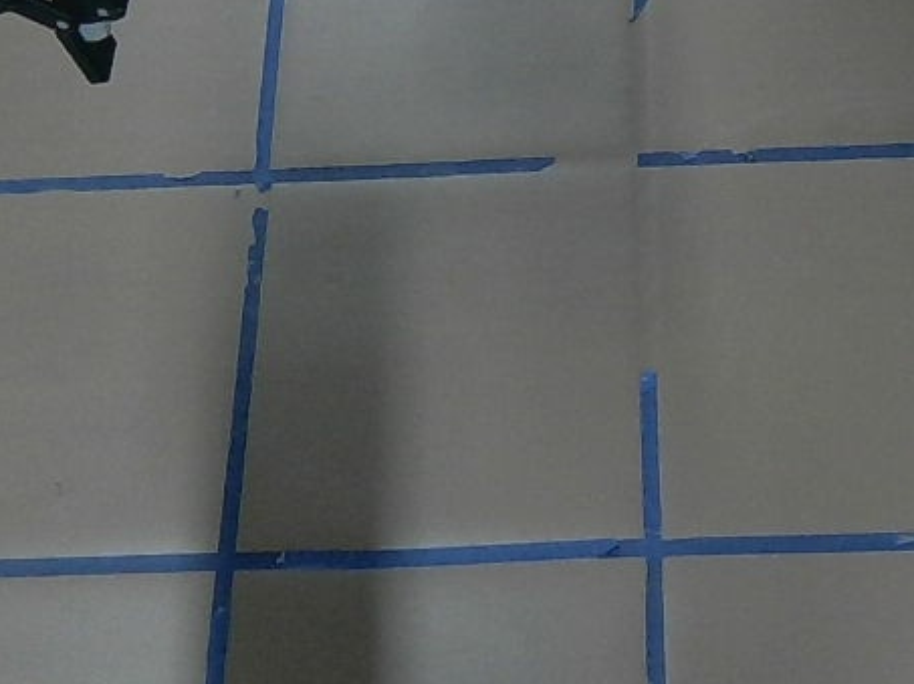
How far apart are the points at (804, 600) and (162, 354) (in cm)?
40.5
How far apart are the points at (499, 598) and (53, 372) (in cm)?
30.5
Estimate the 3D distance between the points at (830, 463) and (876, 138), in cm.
20.8
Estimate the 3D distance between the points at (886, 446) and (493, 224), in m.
0.269
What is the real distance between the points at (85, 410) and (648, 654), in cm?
36.1
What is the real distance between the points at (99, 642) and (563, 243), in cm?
34.5
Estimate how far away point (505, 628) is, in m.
0.772
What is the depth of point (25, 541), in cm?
80.3
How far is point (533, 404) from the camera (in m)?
0.824
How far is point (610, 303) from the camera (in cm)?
84.6
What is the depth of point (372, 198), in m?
0.882
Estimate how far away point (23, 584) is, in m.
0.797
